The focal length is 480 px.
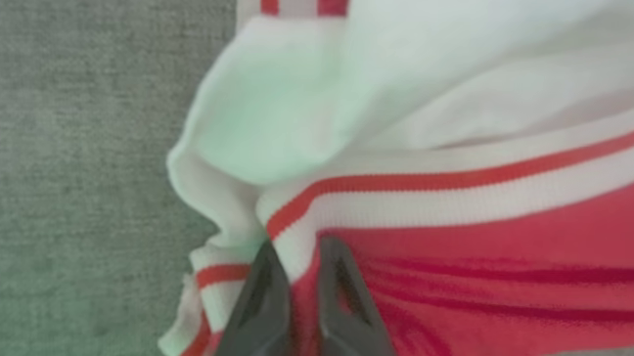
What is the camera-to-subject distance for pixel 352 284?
8.3cm

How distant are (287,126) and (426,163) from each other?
1.20 inches

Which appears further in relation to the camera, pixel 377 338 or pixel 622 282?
pixel 622 282

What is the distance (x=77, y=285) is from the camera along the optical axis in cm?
8.8

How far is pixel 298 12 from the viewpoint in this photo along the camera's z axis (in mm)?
95

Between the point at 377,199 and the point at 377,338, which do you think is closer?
the point at 377,338

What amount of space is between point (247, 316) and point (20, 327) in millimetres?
45

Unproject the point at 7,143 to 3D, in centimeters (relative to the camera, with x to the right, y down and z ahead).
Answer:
(-5.5, -0.6, 8.4)

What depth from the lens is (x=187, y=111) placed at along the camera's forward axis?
0.298 ft

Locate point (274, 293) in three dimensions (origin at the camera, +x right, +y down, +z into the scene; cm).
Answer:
(-0.7, 2.0, 8.2)

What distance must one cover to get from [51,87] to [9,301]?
0.131ft

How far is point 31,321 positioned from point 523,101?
0.10 meters

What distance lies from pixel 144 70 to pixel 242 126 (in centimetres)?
2.2

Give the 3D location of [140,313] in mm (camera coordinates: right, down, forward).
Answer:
(-34, 26, 91)

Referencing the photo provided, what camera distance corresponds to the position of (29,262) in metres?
0.09

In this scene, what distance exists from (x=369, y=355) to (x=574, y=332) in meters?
0.06

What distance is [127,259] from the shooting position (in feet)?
0.29

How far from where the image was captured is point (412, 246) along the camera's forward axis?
98mm

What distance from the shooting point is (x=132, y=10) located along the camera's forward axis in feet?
0.29

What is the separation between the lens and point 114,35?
3.47 inches
